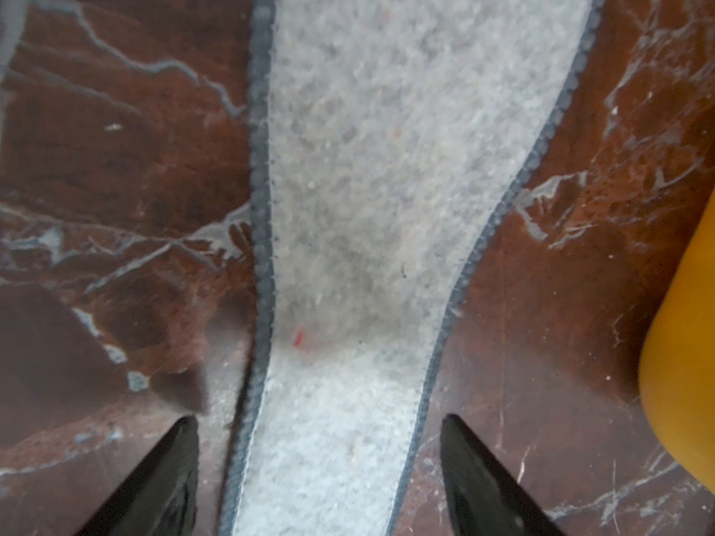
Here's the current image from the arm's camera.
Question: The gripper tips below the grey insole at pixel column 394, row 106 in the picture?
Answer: Yes

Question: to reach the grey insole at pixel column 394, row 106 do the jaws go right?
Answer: Yes

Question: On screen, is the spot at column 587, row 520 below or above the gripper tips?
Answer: Below

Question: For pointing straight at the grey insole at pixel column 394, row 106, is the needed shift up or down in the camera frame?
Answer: Up

